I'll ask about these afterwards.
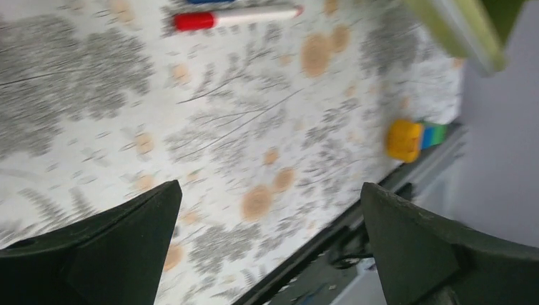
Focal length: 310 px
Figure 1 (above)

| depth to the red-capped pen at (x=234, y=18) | 9.9 inches. |
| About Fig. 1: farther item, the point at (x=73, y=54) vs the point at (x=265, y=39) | The point at (x=265, y=39). |
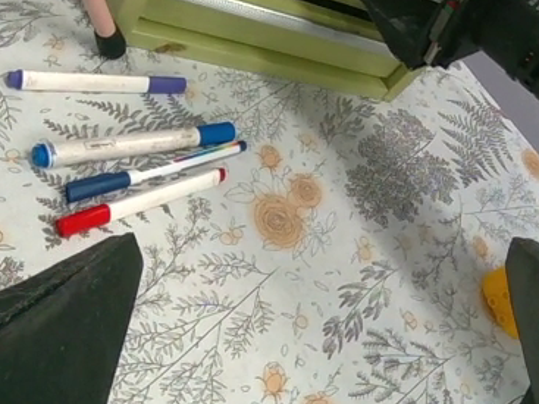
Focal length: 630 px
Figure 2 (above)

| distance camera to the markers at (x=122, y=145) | 16.6 inches. |
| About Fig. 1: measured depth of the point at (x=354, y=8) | 13.6 inches. |
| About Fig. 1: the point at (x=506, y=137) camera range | 23.6 inches. |
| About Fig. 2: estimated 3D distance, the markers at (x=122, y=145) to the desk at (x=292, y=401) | 7.8 inches. |
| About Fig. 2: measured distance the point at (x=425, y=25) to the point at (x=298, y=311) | 8.6 inches. |
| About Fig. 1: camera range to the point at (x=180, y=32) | 9.3 inches. |
